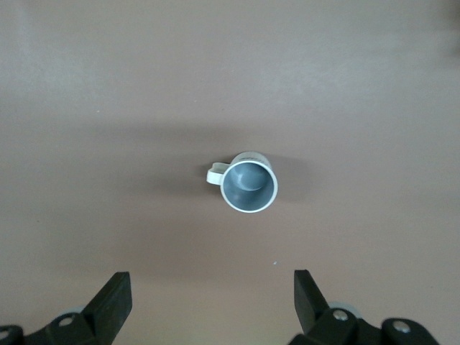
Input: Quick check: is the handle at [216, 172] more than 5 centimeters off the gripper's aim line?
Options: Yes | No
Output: No
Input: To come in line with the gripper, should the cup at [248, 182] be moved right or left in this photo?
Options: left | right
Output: left
